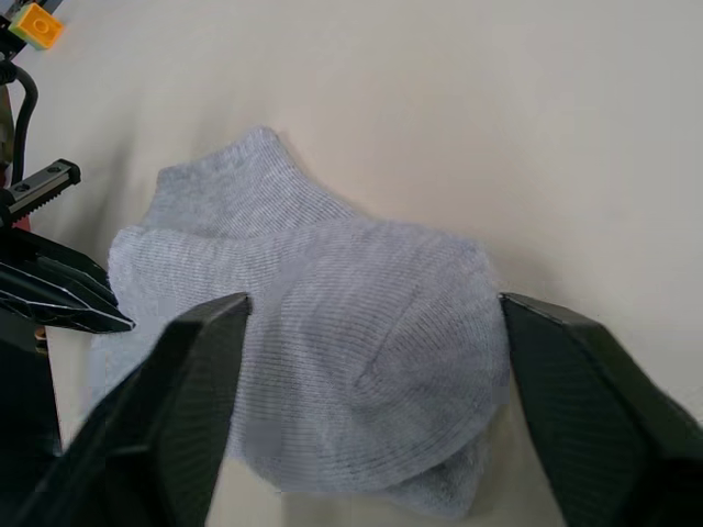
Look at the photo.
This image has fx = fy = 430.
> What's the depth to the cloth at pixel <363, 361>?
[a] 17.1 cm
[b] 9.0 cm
b
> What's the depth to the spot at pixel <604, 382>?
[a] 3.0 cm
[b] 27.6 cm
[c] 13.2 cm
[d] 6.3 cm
d
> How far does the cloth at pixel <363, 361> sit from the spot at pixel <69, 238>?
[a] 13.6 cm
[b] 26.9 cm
b
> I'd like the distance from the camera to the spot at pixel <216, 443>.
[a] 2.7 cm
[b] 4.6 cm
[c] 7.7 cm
c
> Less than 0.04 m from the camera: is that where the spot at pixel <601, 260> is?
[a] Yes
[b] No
b
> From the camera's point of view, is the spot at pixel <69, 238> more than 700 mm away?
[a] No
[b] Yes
a
